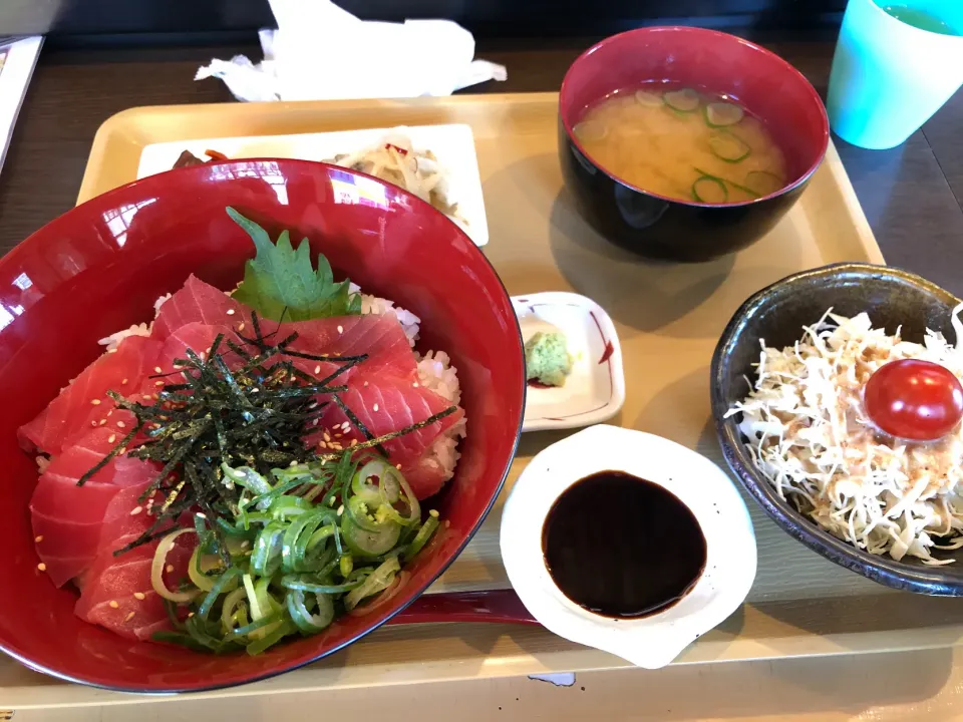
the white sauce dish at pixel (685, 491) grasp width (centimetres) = 9
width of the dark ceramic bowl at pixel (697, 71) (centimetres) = 11
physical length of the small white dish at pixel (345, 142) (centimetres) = 16
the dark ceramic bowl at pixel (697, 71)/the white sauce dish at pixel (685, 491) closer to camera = white sauce dish
